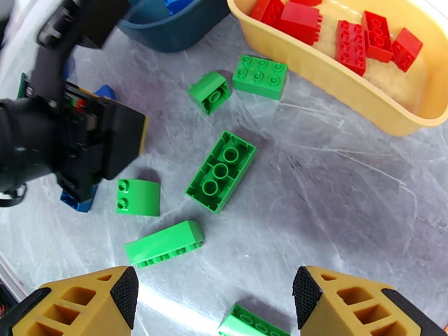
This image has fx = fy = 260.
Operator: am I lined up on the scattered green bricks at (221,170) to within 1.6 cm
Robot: no
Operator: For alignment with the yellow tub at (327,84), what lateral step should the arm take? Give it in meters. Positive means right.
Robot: 0.102
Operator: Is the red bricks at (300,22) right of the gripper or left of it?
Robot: right
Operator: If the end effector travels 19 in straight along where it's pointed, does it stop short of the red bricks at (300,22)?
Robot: no
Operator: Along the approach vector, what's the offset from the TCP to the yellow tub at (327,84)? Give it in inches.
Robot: 6.2
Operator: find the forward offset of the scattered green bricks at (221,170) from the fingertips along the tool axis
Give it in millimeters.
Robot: 129
